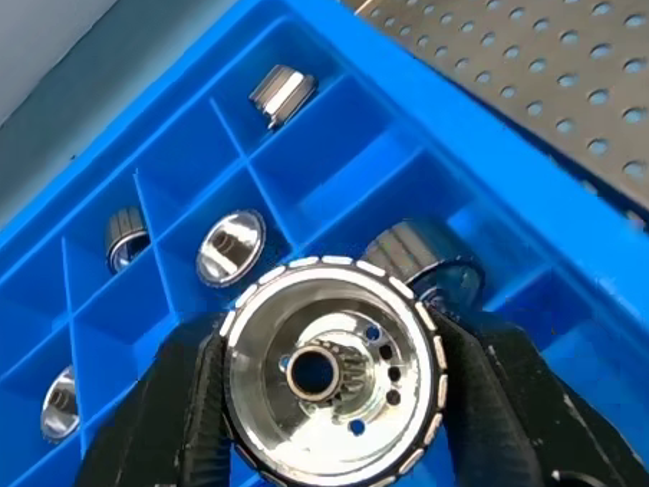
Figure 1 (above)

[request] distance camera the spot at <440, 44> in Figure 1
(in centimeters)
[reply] Approximately 26.5 cm
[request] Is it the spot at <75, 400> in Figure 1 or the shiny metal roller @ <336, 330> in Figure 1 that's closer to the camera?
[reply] The shiny metal roller @ <336, 330> in Figure 1
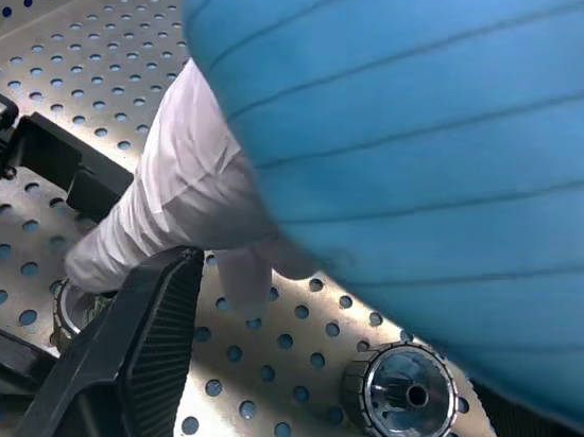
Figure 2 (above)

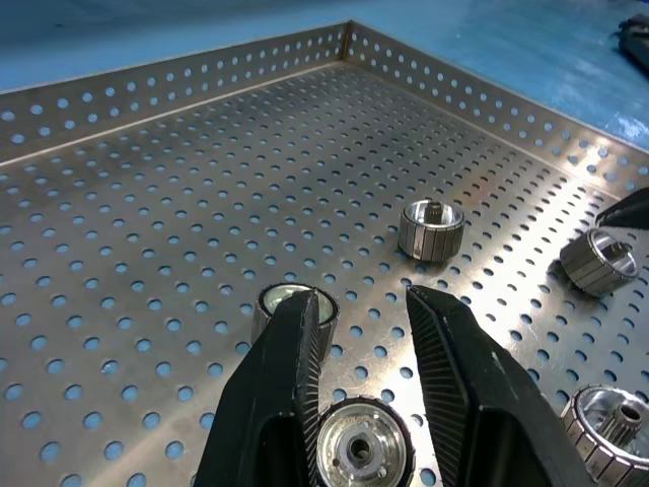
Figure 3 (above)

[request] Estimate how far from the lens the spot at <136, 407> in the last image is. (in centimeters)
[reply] Approximately 15.5 cm
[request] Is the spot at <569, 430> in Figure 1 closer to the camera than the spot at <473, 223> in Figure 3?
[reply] Yes
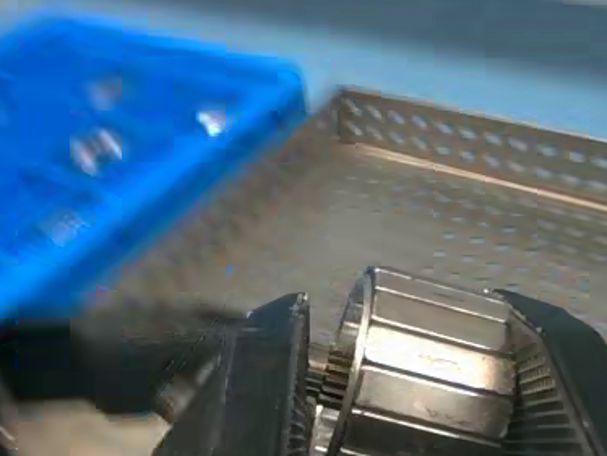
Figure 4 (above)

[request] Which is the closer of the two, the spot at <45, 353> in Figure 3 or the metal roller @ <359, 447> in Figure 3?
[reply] The metal roller @ <359, 447> in Figure 3
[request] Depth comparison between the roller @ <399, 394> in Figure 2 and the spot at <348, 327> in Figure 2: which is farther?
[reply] The spot at <348, 327> in Figure 2
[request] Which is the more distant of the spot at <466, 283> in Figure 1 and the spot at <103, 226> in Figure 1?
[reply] The spot at <103, 226> in Figure 1
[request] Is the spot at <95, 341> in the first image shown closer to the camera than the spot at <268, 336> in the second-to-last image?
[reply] No
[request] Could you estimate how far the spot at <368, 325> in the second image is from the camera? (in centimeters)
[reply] Approximately 19.9 cm
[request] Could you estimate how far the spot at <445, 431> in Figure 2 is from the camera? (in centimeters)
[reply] Approximately 16.3 cm
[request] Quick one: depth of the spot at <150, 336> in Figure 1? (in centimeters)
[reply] Approximately 24.0 cm
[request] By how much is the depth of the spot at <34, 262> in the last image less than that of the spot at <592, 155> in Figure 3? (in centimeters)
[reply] 4.5 cm
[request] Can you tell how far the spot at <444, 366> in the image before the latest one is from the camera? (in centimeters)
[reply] Approximately 7.4 cm
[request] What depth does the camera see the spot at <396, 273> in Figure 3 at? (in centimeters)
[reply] Approximately 22.8 cm
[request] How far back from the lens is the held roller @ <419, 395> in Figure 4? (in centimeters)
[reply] Approximately 8.3 cm
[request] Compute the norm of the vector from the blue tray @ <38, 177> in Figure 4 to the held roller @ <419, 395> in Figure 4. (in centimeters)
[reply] Approximately 34.0 cm
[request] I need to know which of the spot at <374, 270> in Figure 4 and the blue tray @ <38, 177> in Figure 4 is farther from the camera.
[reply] The blue tray @ <38, 177> in Figure 4
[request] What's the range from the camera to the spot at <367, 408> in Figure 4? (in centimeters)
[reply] Approximately 8.3 cm
